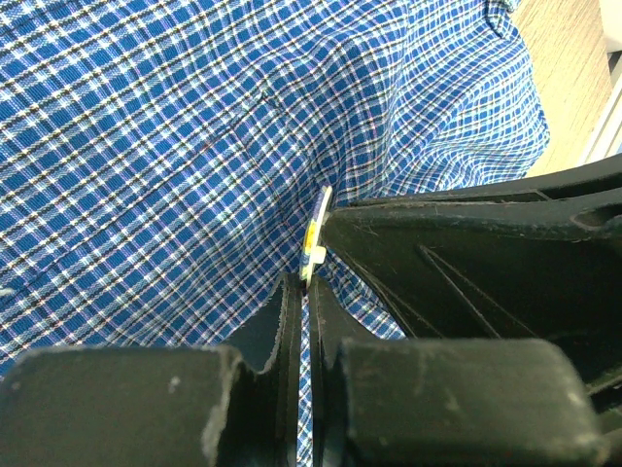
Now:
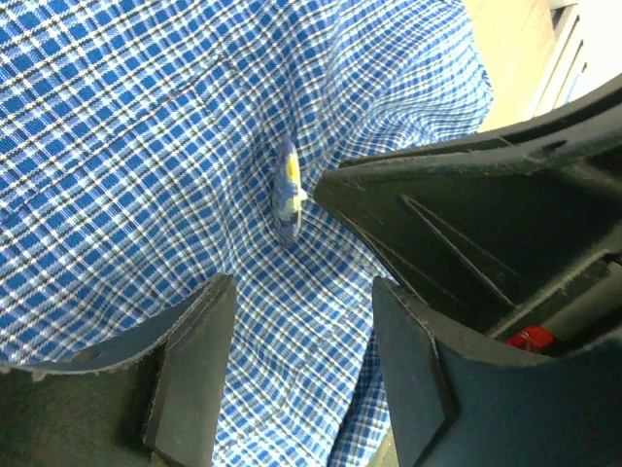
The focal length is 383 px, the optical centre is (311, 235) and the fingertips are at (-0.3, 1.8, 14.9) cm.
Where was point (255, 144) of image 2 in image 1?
[299, 185]
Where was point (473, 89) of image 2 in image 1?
[529, 130]
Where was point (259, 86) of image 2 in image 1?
[306, 122]
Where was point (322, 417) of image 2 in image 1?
out of view
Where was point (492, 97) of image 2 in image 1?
[547, 139]
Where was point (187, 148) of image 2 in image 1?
[224, 198]
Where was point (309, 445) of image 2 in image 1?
out of view
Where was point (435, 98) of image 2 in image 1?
[487, 139]
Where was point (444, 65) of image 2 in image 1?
[501, 105]
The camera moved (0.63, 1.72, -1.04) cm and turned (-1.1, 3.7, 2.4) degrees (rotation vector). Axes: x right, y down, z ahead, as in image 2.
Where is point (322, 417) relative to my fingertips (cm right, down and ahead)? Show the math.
Match in image 1: out of view, so can't triangulate
Depth by eye ≈ 17.4 cm
Right of the camera = (x − centre x) × depth ÷ focal length = (322 − 311) × 17.4 ÷ 383 = 0.5 cm
Down from the camera = (y − centre y) × depth ÷ focal length = (417 − 235) × 17.4 ÷ 383 = 8.3 cm
From the fingertips = (right, down, depth) − fingertips = (0.5, 8.3, 17.4) − (-0.3, 1.8, 14.9) = (0.8, 6.5, 2.5) cm
If I closed now, would that point be between the fingertips? no
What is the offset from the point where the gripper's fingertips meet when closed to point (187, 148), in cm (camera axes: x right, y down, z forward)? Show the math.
Match in image 1: (224, 198)
Lens distortion: small
Without the rotation = (224, 198) rotated by (1.1, -3.7, -2.4) degrees = (196, 194)
Parallax in y = 194 − 148 = 46 px
Pixels from centre = 194 − 235 = -41 px
Depth = (focal length × move down − pixels from centre × move ahead) ÷ parallax = (383 × 1.72 − (-41) × (-1.04)) ÷ 46 = (658.76 − 42.64) ÷ 46 = 616.12 ÷ 46 = 13.4 cm
Right of the camera = (x − centre x) × depth ÷ focal length = (187 − 311) × 13.4 ÷ 383 = -4.3 cm
Down from the camera = (y − centre y) × depth ÷ focal length = (148 − 235) × 13.4 ÷ 383 = -3.0 cm
From the fingertips = (right, down, depth) − fingertips = (-4.3, -3.0, 13.4) − (-0.3, 1.8, 14.9) = (-4.0, -4.8, -1.5) cm
If I closed now, would that point be between the fingertips? no
